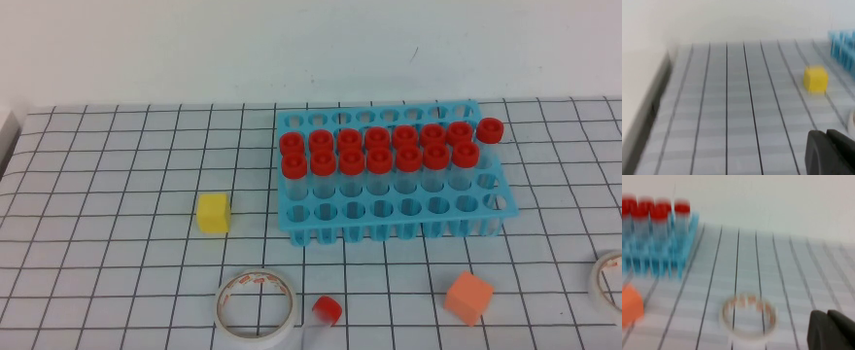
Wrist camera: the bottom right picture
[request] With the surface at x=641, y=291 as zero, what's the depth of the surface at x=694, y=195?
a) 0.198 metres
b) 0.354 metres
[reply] a)
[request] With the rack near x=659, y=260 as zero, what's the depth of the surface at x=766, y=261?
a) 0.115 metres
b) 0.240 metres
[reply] a)
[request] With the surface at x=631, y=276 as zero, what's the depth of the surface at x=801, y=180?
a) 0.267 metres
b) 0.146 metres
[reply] b)
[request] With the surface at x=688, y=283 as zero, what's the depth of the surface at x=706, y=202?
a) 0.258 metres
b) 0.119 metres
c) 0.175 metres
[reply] c)
